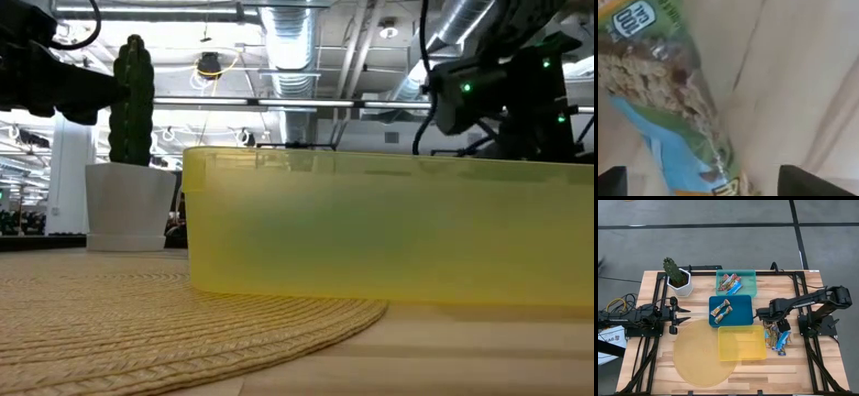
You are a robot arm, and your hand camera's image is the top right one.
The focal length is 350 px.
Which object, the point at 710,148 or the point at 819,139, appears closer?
the point at 710,148

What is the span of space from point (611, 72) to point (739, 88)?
0.178ft

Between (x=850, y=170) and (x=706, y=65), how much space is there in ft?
0.349

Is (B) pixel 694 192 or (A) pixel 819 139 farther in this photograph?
(A) pixel 819 139

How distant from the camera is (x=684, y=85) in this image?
0.110 metres

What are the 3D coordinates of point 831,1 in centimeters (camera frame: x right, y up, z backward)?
(3.5, 3.3, -13.0)

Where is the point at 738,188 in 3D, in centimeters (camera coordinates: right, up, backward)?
(0.4, -4.0, -15.2)

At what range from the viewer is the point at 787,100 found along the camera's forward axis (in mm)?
150

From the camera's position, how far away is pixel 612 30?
0.097m

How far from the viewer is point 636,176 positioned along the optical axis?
0.152 metres

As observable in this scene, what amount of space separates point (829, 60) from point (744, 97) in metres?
0.036

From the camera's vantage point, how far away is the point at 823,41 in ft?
0.452

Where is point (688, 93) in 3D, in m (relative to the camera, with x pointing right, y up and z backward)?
(-0.013, 0.001, -0.112)

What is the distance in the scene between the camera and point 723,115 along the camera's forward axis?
0.474 ft

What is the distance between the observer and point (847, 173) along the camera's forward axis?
190 mm

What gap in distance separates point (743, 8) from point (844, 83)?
5.9cm

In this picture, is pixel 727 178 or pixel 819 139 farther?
pixel 819 139

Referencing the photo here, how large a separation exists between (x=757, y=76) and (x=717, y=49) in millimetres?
21

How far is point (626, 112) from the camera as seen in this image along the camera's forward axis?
0.113m

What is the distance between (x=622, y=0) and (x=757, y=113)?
7.7cm

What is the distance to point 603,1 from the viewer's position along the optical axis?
0.093 metres
